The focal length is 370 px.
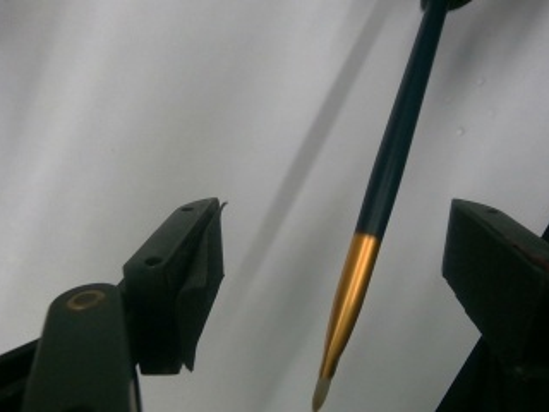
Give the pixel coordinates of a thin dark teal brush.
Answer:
(390,163)

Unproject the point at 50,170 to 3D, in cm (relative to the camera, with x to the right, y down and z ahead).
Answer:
(-10.2, -1.6, 17.6)

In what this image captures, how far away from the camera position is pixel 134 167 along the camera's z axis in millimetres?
172

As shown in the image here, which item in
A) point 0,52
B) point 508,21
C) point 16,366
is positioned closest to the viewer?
point 16,366

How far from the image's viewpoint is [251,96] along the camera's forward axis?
162 mm

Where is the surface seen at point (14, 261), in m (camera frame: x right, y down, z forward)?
(-0.124, 0.027, 0.185)

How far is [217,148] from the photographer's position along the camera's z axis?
6.57 inches

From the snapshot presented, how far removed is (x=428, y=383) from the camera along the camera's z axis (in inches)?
6.87

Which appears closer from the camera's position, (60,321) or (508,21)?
(60,321)

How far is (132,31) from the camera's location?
0.163 meters

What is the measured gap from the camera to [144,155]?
171 millimetres

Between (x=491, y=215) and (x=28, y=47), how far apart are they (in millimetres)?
193

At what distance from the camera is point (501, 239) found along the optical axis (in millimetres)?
77

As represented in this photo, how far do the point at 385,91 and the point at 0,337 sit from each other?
218mm

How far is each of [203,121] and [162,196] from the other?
0.128 feet

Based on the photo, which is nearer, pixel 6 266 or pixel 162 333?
pixel 162 333

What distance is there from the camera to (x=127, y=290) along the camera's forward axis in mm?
70

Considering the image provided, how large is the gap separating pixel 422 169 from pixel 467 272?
0.264ft
